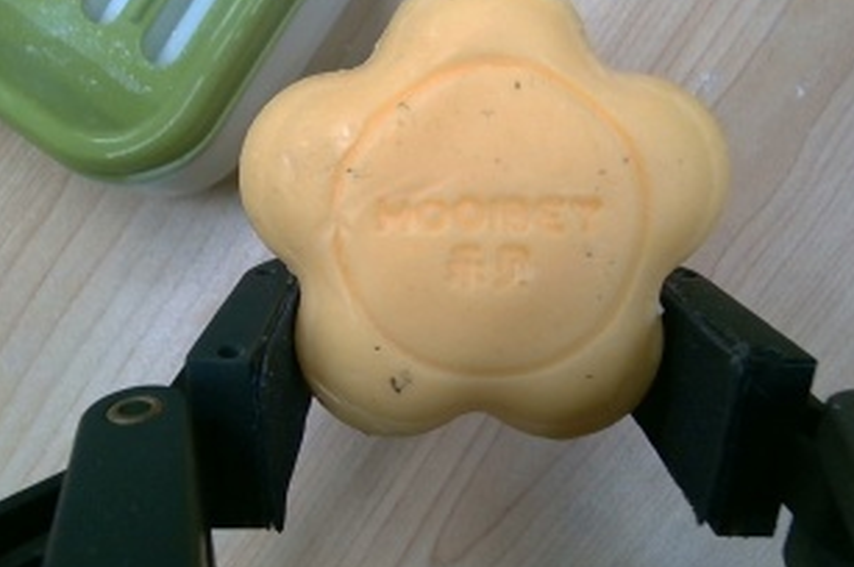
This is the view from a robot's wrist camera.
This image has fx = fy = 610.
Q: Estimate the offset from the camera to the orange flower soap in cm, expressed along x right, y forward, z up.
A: (0.8, 6.2, 1.2)
